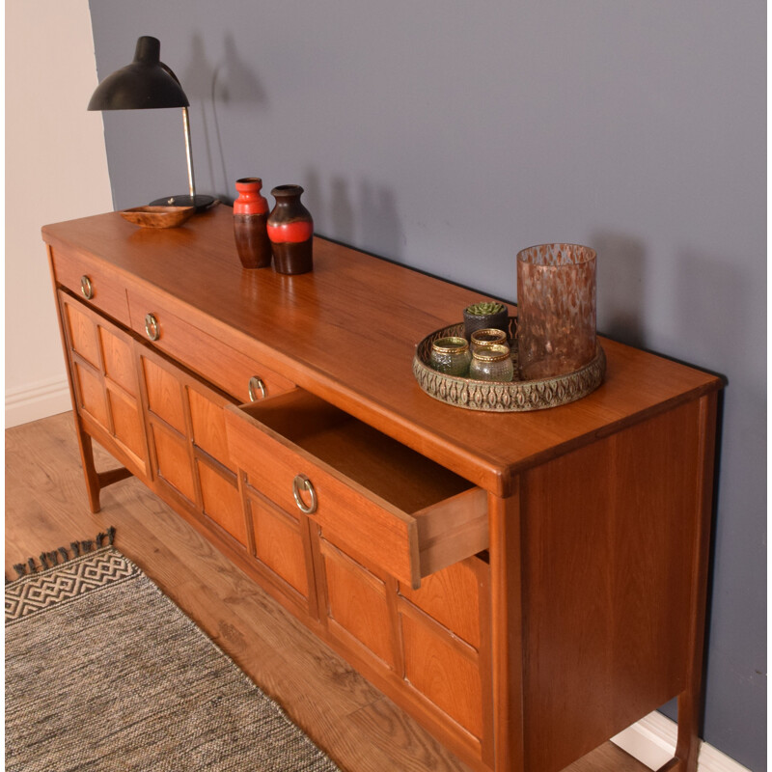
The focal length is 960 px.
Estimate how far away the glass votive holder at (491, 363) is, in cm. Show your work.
Endpoints: (470, 363), (513, 363)
True size: about 5.9 cm
Apparent size = 513 - 470 = 43 px
Distance = focal length * true size / apparent size = 960 * 5.9 / 43 = 131.7 cm
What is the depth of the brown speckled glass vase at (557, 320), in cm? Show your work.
Endpoints: (556, 243), (557, 376)
True size: about 18.4 cm
Apparent size = sqrt((557 - 556)^2 + (376 - 243)^2) = 133 px
Distance = focal length * true size / apparent size = 960 * 18.4 / 133 = 132.8 cm
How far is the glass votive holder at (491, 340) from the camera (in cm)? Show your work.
Endpoints: (470, 342), (507, 335)
True size: about 5.3 cm
Apparent size = sqrt((507 - 470)^2 + (342 - 335)^2) = 38 px
Distance = focal length * true size / apparent size = 960 * 5.3 / 38 = 133.9 cm
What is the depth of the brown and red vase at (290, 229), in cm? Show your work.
Endpoints: (290, 184), (290, 275)
True size: about 17.5 cm
Apparent size = 275 - 184 = 91 px
Distance = focal length * true size / apparent size = 960 * 17.5 / 91 = 184.6 cm
